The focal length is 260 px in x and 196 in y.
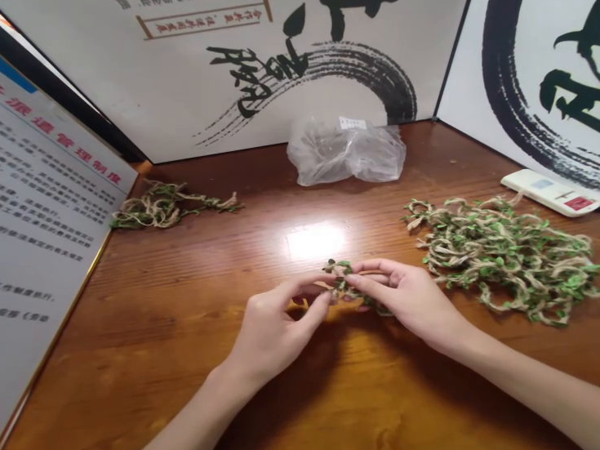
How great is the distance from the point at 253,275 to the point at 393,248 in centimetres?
20.0

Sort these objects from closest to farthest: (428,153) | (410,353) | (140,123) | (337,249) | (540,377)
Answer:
1. (540,377)
2. (410,353)
3. (337,249)
4. (428,153)
5. (140,123)

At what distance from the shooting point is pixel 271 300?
0.239m

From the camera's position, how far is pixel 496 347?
0.626 feet

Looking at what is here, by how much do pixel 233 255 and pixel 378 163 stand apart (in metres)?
0.313

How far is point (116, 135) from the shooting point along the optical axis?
0.601m

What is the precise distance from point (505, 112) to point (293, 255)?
0.490m

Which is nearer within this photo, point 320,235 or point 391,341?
point 391,341

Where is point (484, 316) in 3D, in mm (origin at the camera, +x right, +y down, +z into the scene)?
(206, 134, 276)

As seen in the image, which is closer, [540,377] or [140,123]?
[540,377]

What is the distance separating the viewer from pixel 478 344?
192 mm

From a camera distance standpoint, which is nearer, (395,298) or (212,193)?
(395,298)

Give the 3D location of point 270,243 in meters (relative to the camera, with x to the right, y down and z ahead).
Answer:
(-0.042, 0.035, 0.397)

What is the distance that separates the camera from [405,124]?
1.940 ft

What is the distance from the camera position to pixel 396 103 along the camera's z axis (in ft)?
1.775

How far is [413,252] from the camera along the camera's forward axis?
344mm

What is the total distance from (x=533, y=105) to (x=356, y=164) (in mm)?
295

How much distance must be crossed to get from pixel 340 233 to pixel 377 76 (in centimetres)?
43.4

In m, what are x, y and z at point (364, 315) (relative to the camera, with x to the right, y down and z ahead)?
(0.076, 0.139, 0.301)

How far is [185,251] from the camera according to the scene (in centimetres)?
41.8

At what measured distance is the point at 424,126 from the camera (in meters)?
0.573

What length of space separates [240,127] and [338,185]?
291mm

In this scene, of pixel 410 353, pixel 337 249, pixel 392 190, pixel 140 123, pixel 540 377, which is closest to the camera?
pixel 540 377
